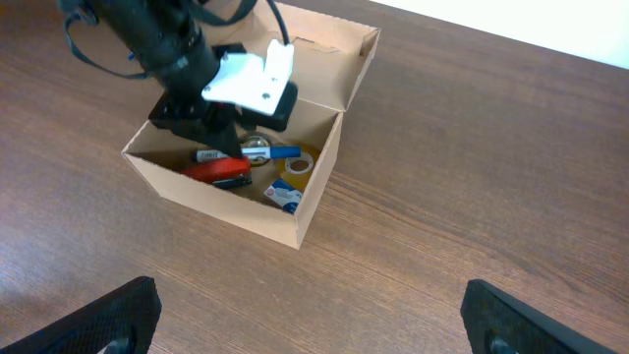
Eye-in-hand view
Distance from the end of the fingers to the tape roll seen at column 296, row 167, please. Use millimeters. Just the number.
321
